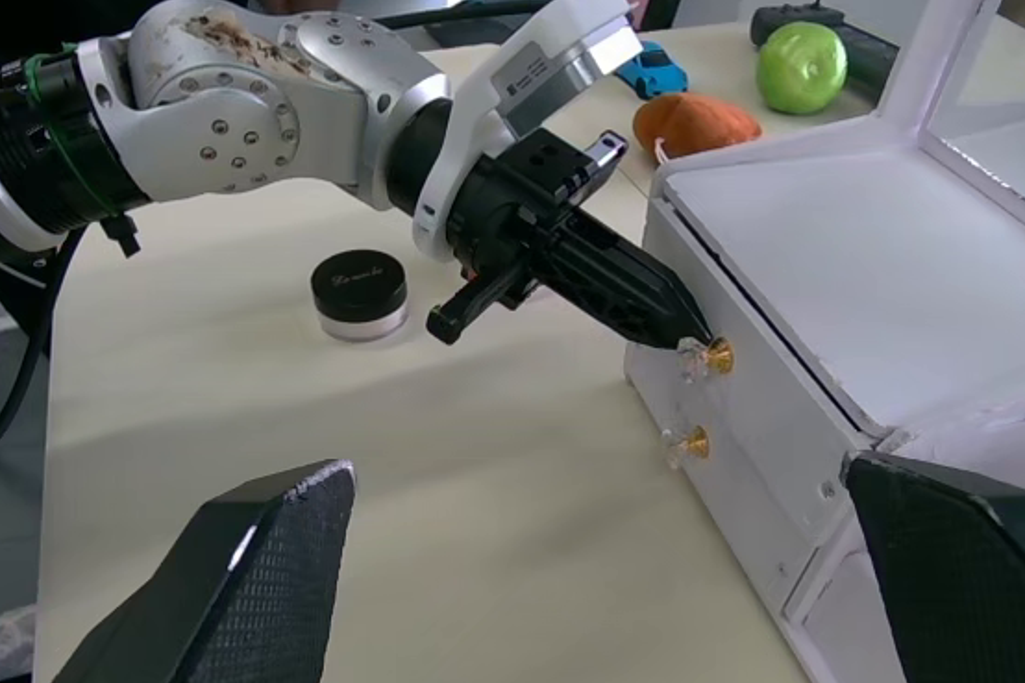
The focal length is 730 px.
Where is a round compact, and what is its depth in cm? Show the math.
Pixel: (359, 291)
Opposite edges: (314, 303), (405, 288)
Size in pixels = sqrt((405 - 314)^2 + (303 - 288)^2) = 92 px
Real size: about 5.0 cm
Distance from the camera = focal length * real size / size in pixels = 730 * 5.0 / 92 = 39.7 cm
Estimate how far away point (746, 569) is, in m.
0.305
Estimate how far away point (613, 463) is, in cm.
35.0
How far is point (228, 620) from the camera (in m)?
0.063
